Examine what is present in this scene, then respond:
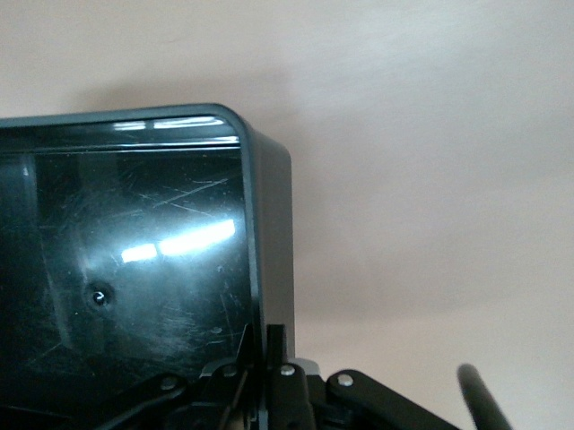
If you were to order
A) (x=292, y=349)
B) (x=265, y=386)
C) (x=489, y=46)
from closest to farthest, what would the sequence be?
(x=265, y=386), (x=292, y=349), (x=489, y=46)

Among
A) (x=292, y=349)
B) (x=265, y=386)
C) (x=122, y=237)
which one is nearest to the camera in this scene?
(x=265, y=386)

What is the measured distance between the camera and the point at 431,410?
0.415 metres

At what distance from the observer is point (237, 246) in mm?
229

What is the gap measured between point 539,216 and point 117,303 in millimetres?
384

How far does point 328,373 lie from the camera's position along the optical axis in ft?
1.335

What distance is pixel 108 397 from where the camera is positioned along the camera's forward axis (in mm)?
267

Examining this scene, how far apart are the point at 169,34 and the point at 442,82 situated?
0.243 m

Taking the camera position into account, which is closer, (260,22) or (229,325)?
(229,325)

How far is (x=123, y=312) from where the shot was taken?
256 millimetres

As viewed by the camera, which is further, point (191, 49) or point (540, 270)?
point (540, 270)

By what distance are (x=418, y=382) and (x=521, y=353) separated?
4.62 inches

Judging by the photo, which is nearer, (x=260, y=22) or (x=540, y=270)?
(x=260, y=22)

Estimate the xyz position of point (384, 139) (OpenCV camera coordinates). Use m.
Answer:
(0.088, -0.071, 0.320)

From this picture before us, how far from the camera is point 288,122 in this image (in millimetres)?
321

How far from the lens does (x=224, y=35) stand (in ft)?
0.987

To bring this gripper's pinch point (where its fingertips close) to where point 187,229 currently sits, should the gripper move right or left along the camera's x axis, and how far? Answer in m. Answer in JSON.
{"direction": "left", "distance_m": 0.058}

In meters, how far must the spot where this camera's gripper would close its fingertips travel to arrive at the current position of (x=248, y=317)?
0.068

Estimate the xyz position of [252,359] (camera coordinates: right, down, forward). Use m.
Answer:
(-0.014, 0.054, 0.130)

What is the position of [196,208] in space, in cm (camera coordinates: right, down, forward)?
(-6.1, -0.5, 22.9)

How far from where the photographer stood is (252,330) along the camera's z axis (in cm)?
15.1

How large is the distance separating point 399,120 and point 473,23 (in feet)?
0.311

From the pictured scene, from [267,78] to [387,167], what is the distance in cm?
13.7

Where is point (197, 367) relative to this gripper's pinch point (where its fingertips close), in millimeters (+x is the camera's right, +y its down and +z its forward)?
(-55, 49, 84)

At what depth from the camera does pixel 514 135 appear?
12.27 inches

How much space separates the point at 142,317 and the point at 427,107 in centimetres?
29.4

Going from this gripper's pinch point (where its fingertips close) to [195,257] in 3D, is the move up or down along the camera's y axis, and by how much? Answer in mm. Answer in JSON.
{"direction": "up", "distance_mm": 32}
